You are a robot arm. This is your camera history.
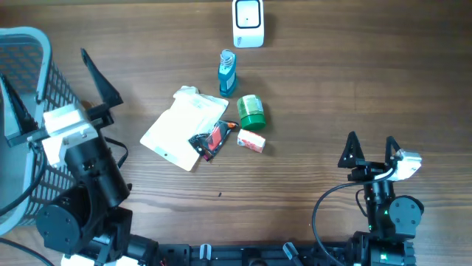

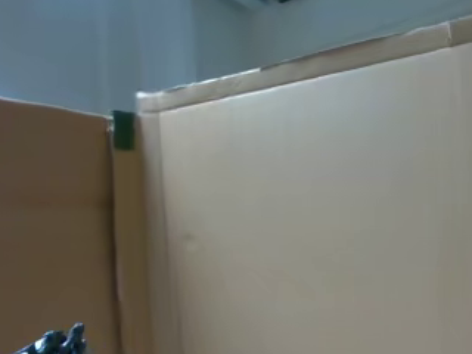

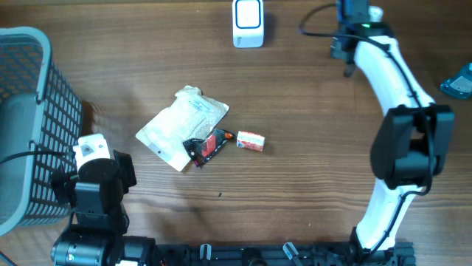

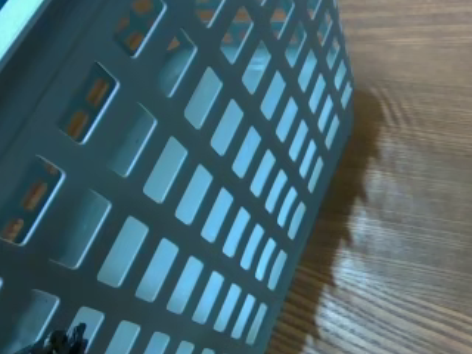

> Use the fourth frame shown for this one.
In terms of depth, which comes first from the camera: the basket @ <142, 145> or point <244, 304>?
basket @ <142, 145>
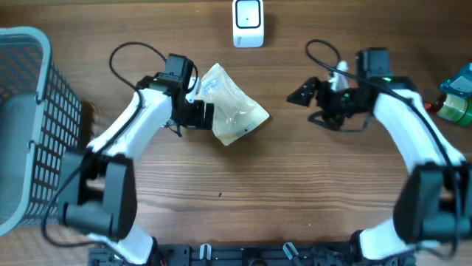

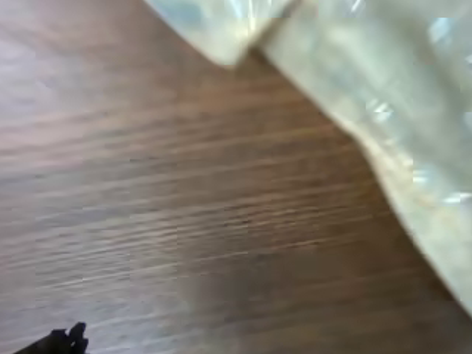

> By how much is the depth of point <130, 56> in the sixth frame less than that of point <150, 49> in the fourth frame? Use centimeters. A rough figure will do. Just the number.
6
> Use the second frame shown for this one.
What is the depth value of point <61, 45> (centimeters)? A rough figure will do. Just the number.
231
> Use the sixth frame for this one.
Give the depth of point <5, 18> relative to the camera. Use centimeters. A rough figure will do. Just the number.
13
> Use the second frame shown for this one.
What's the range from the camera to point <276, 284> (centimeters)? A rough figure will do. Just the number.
69
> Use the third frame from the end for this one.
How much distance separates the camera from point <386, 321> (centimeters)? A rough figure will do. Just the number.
31
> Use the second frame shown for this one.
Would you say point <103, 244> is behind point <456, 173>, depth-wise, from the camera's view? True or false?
true
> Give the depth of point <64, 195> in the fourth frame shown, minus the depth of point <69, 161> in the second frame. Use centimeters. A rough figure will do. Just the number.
-57
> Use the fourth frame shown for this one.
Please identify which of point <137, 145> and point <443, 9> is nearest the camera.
point <137, 145>
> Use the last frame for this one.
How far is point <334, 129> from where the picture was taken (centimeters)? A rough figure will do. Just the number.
13
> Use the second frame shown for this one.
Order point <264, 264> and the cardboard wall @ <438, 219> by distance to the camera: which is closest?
cardboard wall @ <438, 219>
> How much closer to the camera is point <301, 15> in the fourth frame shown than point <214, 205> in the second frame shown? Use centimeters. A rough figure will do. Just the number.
49
